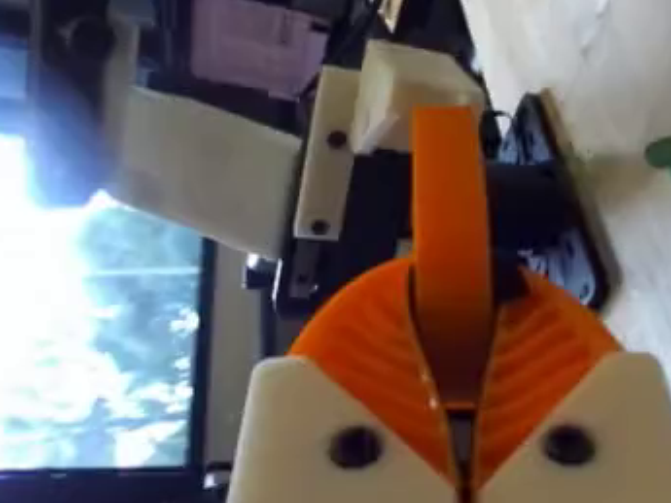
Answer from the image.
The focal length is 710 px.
Find the distance between pixel (594, 150) and the camera. Roughly is fine.
45 centimetres
What's the z-distance of pixel (78, 335) from the camera? Roughly is fine.
319 centimetres
Depth comparison between pixel (205, 381) and pixel (553, 393): which is farther?
pixel (205, 381)
Depth of pixel (526, 177) from the viewer? Roughly is fine.
49 centimetres
Taking depth into account, what's the distance between pixel (388, 234) and pixel (10, 208)? Roughly is fine.
335 centimetres
Distance, pixel (78, 335) to pixel (526, 177)? Roughly is fine.
298 centimetres
